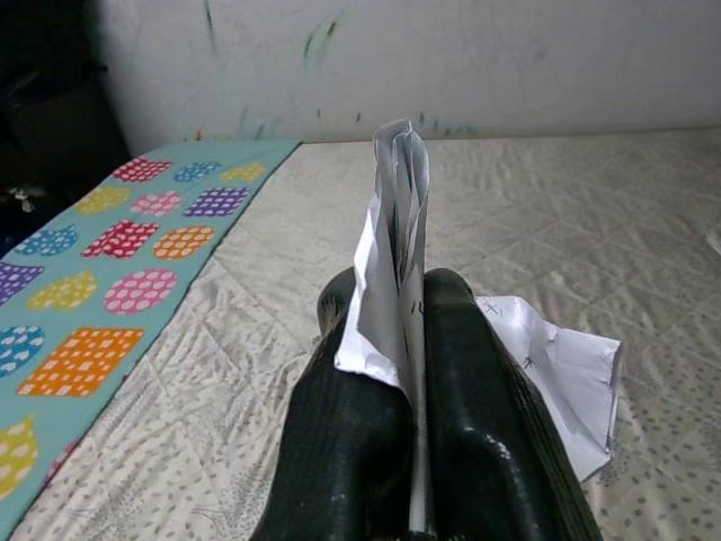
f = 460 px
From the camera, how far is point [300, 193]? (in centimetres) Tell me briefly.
Around 110 cm.
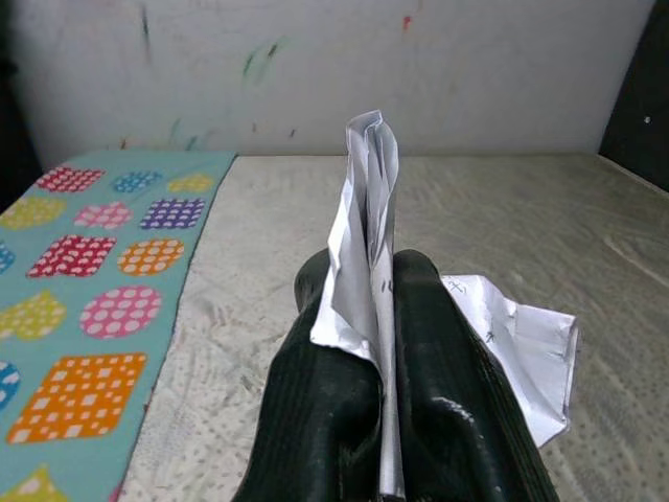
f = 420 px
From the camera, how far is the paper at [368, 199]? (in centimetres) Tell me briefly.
Around 9 cm.
